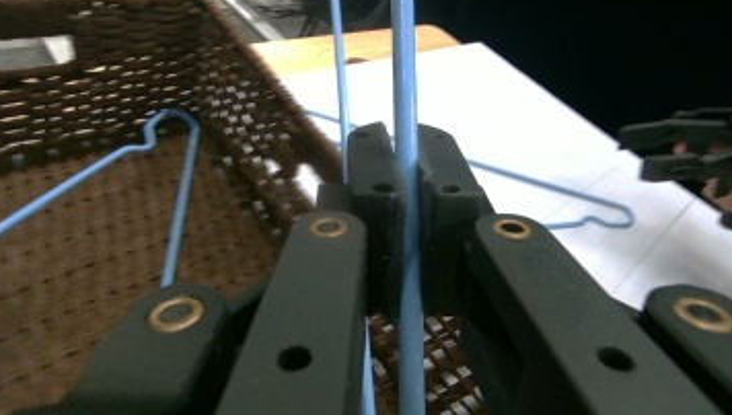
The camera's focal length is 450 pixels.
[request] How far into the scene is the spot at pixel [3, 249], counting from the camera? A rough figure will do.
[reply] About 27 centimetres
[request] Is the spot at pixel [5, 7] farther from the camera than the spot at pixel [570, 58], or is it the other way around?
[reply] The spot at pixel [570, 58]
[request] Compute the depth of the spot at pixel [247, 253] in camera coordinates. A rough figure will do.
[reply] About 32 centimetres
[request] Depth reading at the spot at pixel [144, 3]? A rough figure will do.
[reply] About 30 centimetres
